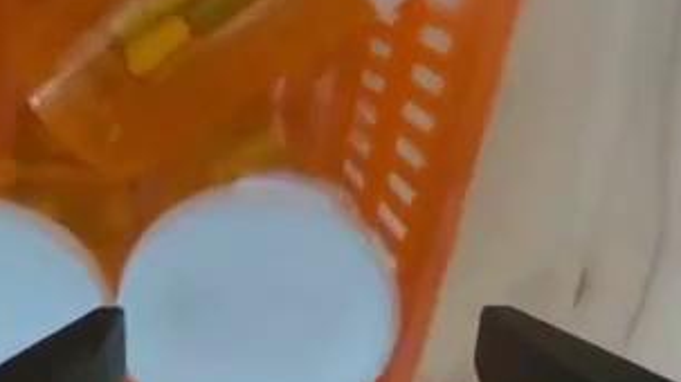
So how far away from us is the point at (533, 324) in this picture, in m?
0.102 m
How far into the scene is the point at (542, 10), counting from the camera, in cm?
17.5 cm
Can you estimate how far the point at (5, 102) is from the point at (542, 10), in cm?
12.5 cm
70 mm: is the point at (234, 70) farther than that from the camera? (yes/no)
yes
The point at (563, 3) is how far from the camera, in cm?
17.5 cm
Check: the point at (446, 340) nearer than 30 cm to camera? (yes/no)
yes
